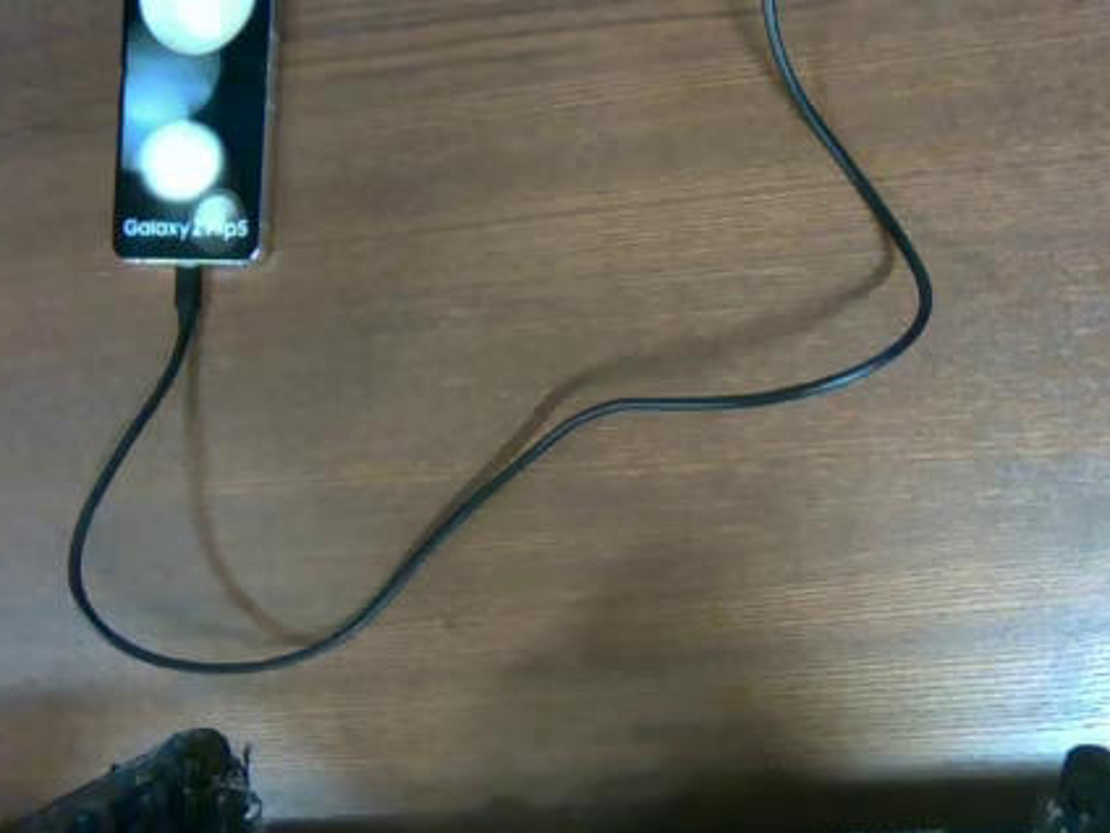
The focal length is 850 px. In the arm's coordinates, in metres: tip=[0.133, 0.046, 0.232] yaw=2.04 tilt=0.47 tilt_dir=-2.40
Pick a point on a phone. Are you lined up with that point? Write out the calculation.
Phone: at (197, 103)
Where the gripper would land: (739, 570)
Gap right in the image: about -0.232 m
Gap up in the image: about 0.199 m
Image right, in the arm's axes = (cos(yaw), sin(yaw)) = (cos(2.04), sin(2.04)) = (-0.452, 0.892)
Image up, in the arm's axes = (-sin(yaw), cos(yaw)) = (-0.892, -0.452)
Move = gap right * image right + gap up * image up = -0.232 * (-0.452, 0.892) + 0.199 * (-0.892, -0.452) = (-0.073, -0.297) m
New position = tip + move = (0.133, 0.046) + (-0.073, -0.297) = (0.060, -0.251) m
Length of the move = sqrt((-0.073)^2 + (-0.297)^2) = 0.306 m
Lined up (within 0.02 m)? 0.306 >= 0.02, so no
